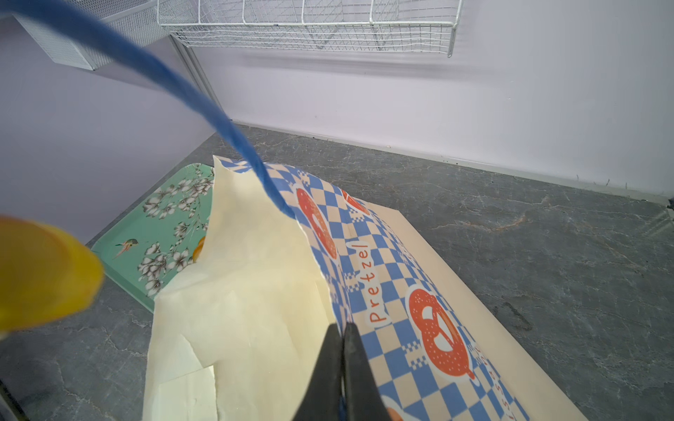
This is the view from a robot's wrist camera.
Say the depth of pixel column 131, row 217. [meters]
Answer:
0.585 meters
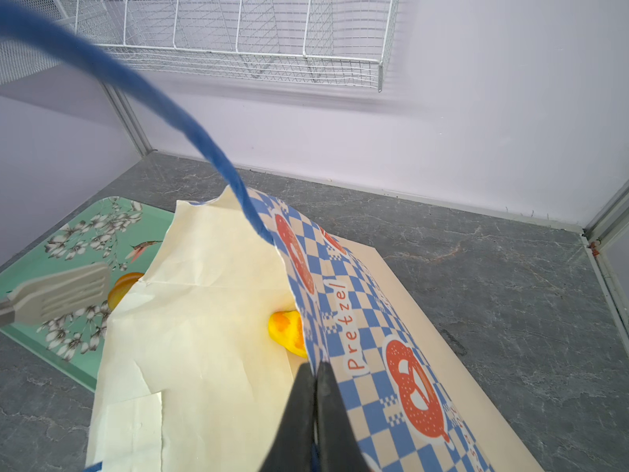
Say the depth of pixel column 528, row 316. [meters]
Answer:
0.421 meters
